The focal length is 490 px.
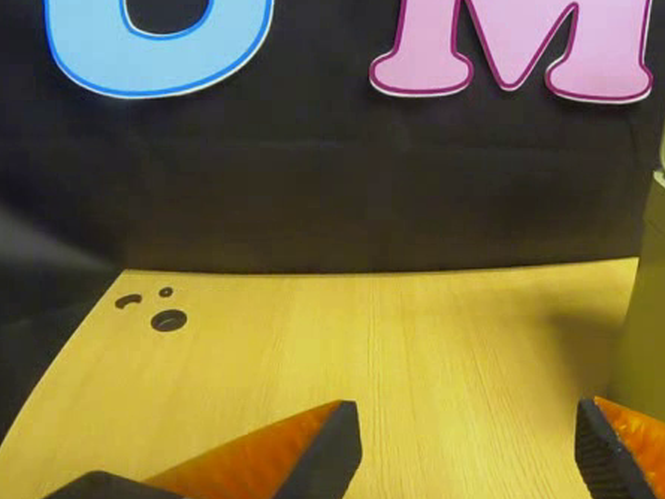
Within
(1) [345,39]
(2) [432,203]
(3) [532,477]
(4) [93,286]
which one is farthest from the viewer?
(4) [93,286]

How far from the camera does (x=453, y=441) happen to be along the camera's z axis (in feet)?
1.410

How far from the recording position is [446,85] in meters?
0.487

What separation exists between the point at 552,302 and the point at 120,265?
651 mm

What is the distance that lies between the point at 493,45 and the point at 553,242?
1.096ft

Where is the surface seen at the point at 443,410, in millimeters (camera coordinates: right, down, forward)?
(106, 194, 470)

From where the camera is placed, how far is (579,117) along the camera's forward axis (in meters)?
0.499

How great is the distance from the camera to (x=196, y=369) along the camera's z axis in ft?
1.814

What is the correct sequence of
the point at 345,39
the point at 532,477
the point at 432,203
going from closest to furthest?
the point at 532,477, the point at 345,39, the point at 432,203

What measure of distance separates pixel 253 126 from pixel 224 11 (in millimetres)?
155

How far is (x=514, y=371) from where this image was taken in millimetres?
506

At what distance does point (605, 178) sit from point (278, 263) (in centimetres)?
47.6

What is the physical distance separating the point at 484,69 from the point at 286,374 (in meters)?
0.454

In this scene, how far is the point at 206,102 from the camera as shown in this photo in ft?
1.703

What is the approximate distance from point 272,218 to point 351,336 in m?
0.199

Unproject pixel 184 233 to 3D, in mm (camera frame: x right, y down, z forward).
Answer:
(-212, -20, 659)

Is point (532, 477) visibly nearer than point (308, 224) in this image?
Yes

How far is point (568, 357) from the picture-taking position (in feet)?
1.673

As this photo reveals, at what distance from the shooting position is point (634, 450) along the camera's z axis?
9.7cm

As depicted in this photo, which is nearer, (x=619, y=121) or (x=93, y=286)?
(x=619, y=121)

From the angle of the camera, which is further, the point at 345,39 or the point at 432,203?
the point at 432,203

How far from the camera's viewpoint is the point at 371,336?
58.9 cm

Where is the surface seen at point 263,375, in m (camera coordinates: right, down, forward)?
(-0.086, 0.166, 0.542)
